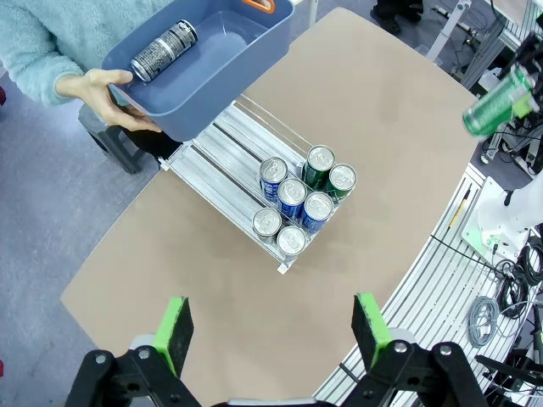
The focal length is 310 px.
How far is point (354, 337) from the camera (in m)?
0.604
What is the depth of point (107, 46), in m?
0.488
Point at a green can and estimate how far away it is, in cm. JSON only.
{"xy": [321, 158], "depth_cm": 54.8}
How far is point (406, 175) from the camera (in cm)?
69.2
